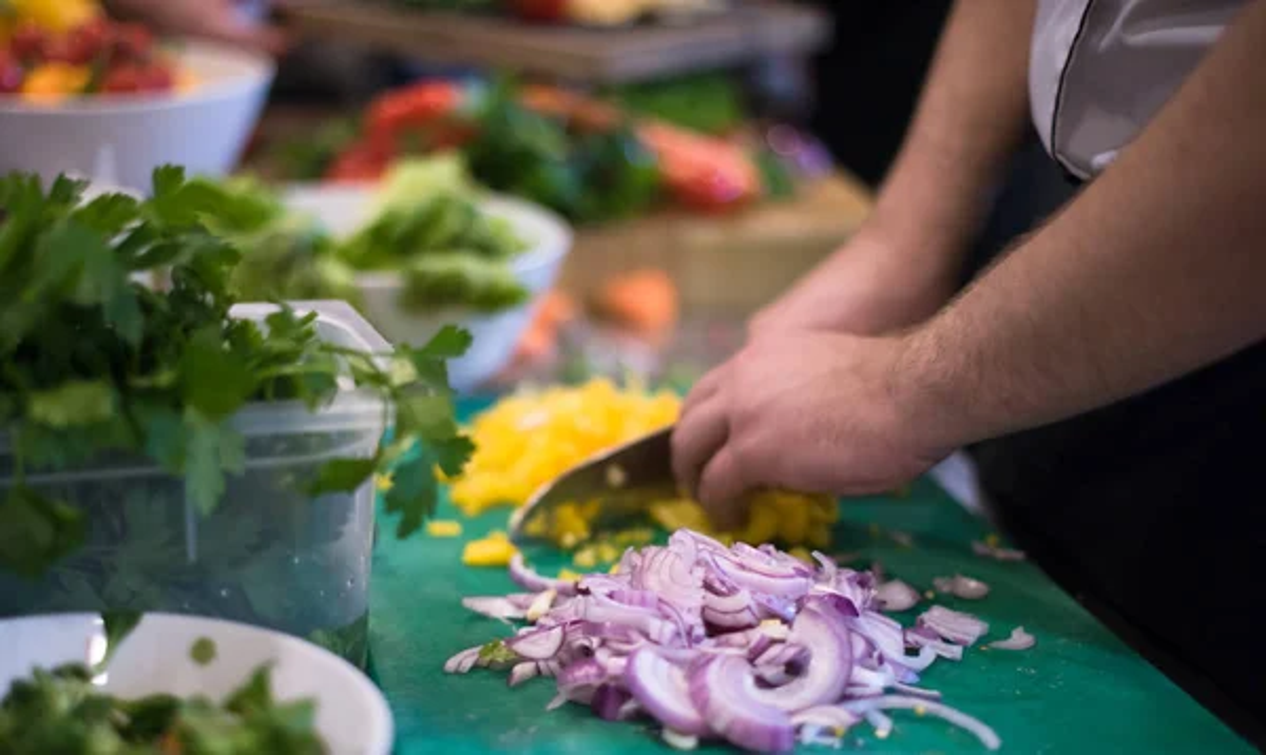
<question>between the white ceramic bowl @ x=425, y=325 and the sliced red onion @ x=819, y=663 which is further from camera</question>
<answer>The white ceramic bowl sits farther back.</answer>
